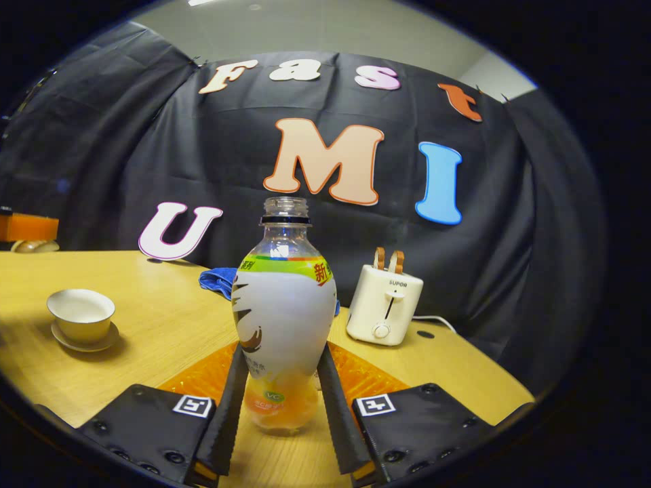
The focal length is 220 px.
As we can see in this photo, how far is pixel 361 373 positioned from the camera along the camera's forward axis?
10.2cm

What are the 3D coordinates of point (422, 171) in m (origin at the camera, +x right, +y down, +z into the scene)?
(0.342, -0.275, 0.650)

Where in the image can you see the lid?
(29, 246)

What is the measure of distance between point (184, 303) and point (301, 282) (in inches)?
15.64

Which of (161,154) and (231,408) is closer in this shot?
(231,408)

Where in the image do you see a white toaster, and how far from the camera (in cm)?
(385,309), 41.2 cm

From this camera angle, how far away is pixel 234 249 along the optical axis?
2.501 ft

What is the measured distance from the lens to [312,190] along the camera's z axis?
0.675m

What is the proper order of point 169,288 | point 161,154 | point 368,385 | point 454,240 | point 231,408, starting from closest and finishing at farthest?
point 231,408, point 368,385, point 169,288, point 454,240, point 161,154

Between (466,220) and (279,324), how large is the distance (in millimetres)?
762

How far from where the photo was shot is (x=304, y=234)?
0.125 metres

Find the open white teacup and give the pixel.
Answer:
(81, 314)

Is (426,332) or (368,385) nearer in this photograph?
(368,385)

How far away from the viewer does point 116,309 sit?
0.702 feet

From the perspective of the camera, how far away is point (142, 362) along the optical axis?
0.142 metres

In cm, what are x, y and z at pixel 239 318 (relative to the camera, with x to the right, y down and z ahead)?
(-4.6, 4.7, 10.5)

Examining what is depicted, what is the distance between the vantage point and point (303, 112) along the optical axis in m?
0.675

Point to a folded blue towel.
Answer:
[218, 279]

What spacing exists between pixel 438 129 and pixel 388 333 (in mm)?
801

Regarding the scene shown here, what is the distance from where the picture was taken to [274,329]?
98 millimetres

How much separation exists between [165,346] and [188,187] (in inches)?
32.60

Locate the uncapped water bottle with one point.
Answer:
(283, 318)
